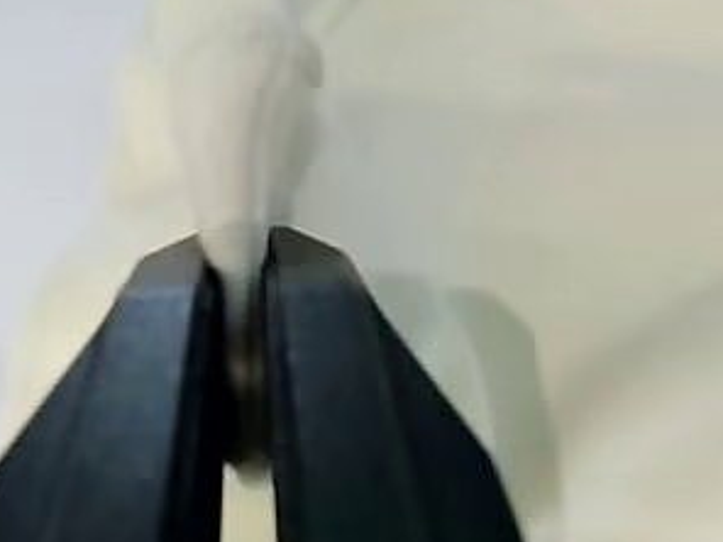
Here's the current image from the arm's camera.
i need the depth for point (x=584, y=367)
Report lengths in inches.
4.8 inches
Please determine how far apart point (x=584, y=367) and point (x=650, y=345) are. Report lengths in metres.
0.012 metres
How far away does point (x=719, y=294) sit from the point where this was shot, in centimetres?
12.9 centimetres
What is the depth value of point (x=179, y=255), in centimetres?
8.3 centimetres
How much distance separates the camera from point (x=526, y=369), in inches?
4.8 inches
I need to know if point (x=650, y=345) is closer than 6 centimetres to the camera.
no
